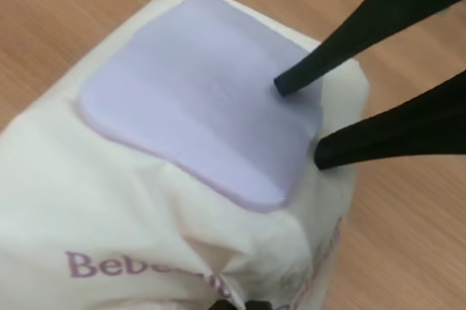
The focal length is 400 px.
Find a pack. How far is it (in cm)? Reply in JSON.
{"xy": [107, 234], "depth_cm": 11.1}
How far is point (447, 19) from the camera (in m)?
0.515
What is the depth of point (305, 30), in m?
0.349
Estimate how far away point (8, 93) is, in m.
0.196
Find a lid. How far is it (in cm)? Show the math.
Location: (202, 98)
Endpoints: (122, 47), (311, 143)
Size in pixels = sqrt((311 - 122)^2 + (143 - 47)^2) = 212 px
Real size ≈ 7.5 cm
Distance from the camera = focal length * real size / size in pixels = 400 * 7.5 / 212 = 14.2 cm
